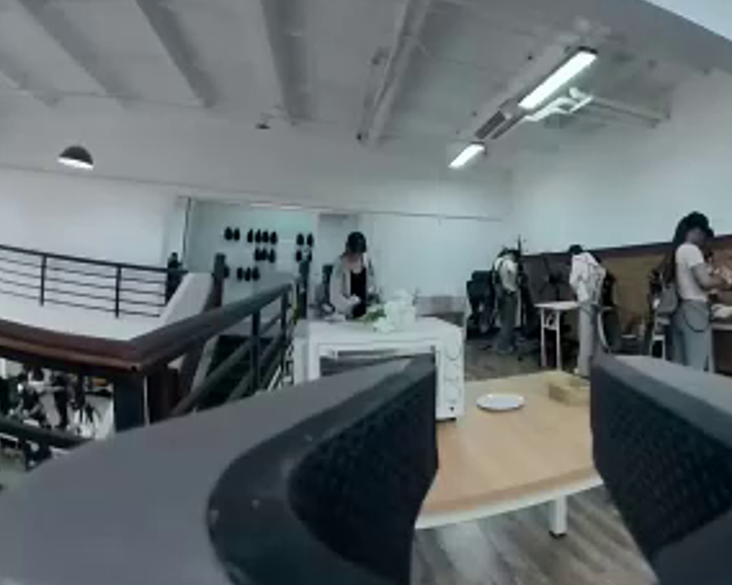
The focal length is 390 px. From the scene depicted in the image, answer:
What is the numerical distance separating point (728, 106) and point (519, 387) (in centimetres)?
344.5

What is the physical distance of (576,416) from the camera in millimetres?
1098

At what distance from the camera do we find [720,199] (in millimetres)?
2574

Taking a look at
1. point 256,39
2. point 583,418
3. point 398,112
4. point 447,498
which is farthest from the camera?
point 398,112

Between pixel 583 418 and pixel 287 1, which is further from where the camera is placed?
pixel 287 1

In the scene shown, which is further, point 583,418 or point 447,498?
point 583,418

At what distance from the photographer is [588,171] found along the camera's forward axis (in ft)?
14.83

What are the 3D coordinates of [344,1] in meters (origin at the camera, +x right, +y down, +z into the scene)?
(-0.405, -2.693, 3.148)

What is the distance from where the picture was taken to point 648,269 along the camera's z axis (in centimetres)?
361.3

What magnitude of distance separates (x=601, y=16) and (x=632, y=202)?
140.32 inches

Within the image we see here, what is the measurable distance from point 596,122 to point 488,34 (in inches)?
89.00

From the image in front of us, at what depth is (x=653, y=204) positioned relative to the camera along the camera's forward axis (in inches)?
136.07

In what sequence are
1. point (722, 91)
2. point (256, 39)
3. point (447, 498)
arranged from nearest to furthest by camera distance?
point (447, 498)
point (722, 91)
point (256, 39)

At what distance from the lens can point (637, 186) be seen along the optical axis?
11.973 ft

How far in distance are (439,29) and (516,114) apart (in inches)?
48.73

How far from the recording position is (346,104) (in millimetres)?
5638

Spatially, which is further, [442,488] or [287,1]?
[287,1]

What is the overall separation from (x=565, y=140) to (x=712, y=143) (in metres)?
2.60

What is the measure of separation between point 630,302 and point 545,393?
11.496 ft

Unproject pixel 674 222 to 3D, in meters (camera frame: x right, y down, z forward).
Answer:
(3.169, -0.555, 3.189)

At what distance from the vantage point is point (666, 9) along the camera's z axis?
859 millimetres

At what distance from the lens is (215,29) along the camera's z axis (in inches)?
162.45

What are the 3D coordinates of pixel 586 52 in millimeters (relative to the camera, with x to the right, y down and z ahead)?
(1629, -1826, 2261)
